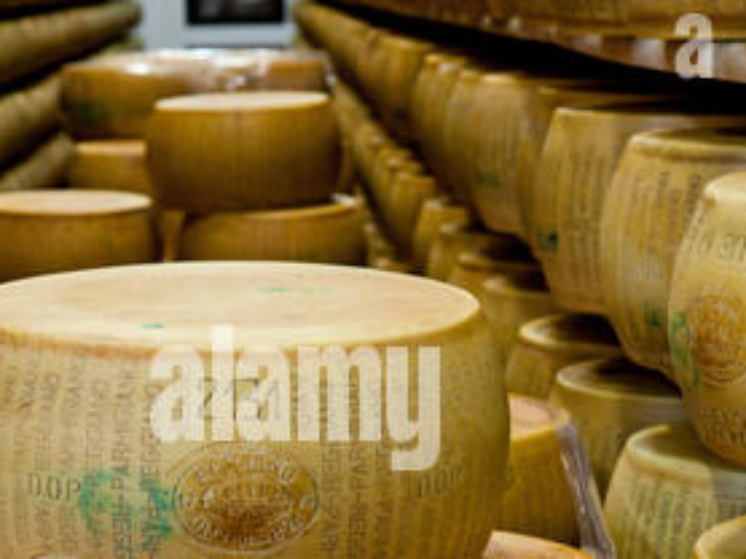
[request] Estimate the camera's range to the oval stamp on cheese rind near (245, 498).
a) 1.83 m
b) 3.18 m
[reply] a
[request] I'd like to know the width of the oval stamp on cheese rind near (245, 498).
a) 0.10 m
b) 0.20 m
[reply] a
